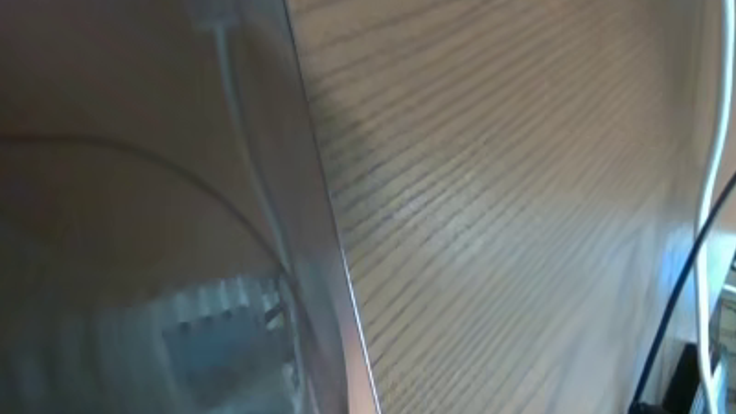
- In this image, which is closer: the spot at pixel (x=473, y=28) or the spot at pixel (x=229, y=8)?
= spot at pixel (x=229, y=8)
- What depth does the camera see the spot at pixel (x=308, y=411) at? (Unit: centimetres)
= 11.4
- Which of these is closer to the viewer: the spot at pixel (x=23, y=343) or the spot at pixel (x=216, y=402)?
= spot at pixel (x=23, y=343)
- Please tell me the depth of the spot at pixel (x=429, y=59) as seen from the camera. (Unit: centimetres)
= 12.9
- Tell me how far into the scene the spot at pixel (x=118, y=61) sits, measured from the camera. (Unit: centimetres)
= 7.8
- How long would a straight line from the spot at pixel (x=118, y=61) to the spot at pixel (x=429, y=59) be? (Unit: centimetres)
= 6.9
